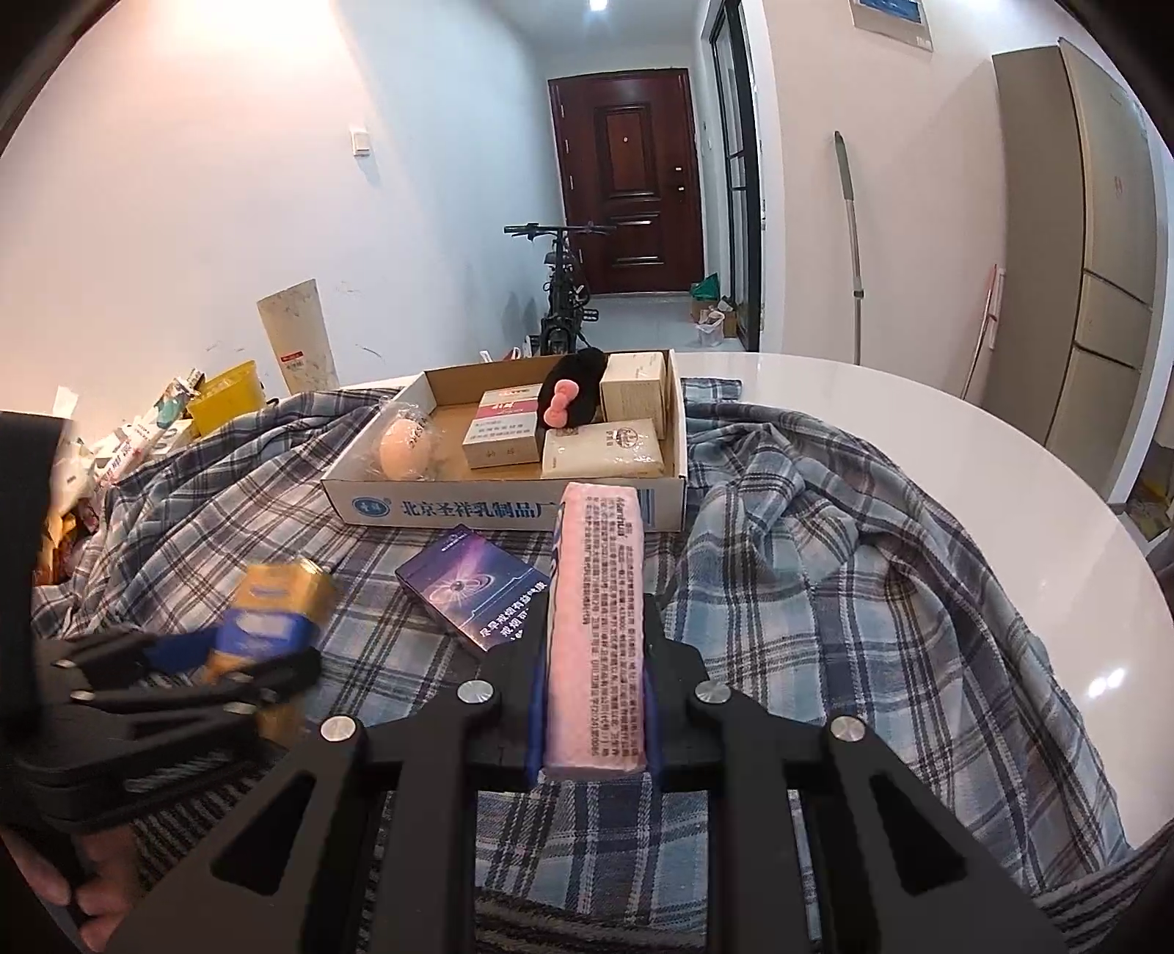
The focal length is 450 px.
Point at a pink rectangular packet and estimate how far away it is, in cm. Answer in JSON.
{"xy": [599, 624], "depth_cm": 9.5}
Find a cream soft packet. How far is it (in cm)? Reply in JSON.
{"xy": [607, 448], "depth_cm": 28.6}
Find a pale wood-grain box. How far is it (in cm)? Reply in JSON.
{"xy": [637, 382], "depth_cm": 30.5}
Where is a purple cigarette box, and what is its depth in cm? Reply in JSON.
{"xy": [474, 588], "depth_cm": 21.1}
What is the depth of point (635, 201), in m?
3.367
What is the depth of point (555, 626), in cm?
9.5
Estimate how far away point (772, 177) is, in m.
1.146
